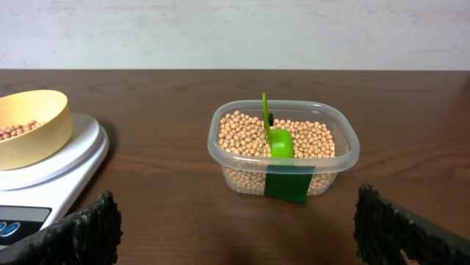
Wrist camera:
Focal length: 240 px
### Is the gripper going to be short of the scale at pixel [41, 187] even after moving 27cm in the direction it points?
No

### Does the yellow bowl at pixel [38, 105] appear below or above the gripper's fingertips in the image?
Above

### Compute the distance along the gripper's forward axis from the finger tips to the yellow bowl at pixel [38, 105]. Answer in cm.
23.3cm

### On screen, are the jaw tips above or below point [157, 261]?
Above

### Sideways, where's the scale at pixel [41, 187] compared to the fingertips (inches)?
Left 8.5in

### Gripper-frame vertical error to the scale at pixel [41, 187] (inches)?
Down 3.8in

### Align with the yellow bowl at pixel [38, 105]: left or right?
Left

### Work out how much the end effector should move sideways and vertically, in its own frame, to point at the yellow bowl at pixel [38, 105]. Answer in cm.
Left 26.6cm / down 3.1cm

